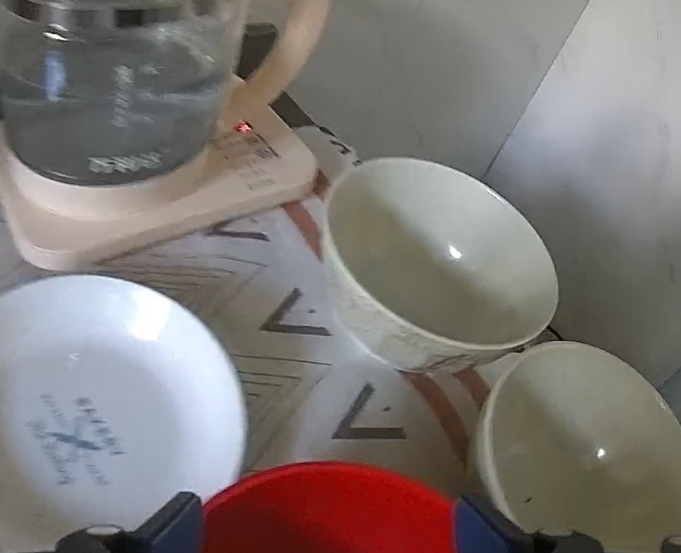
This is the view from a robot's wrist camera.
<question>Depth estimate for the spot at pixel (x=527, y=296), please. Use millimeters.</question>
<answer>355</answer>
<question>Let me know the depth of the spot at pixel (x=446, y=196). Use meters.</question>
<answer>0.399</answer>
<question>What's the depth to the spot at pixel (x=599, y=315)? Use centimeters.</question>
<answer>94.9</answer>
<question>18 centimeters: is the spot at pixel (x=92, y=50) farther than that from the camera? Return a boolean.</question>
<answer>True</answer>
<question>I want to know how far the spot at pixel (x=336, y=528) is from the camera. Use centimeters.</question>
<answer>24.0</answer>
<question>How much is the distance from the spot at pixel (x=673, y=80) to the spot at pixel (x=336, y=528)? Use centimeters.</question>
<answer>79.1</answer>
